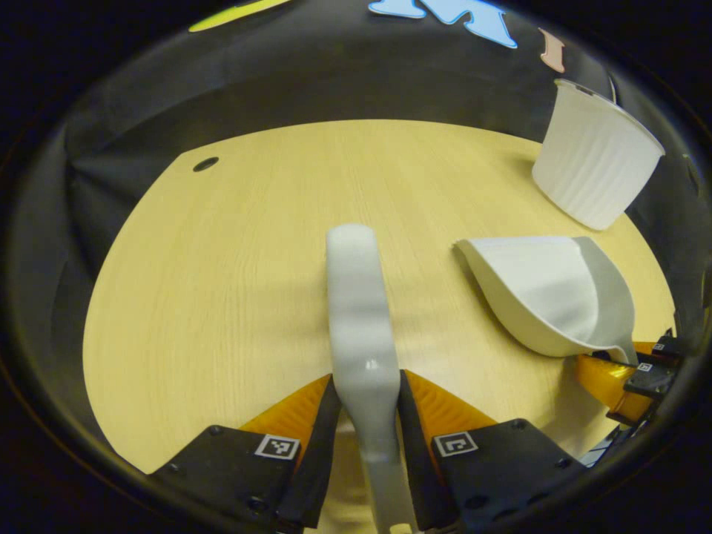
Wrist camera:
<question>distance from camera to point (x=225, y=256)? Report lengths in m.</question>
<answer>0.259 metres.</answer>
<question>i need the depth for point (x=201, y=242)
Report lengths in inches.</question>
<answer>10.7 inches.</answer>
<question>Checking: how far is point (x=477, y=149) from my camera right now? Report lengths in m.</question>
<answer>0.406 metres.</answer>
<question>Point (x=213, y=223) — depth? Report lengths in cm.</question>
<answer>28.8 centimetres.</answer>
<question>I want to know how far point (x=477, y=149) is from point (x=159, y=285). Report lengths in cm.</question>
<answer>63.2 centimetres.</answer>
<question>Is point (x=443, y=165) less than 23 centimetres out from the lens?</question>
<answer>No.</answer>
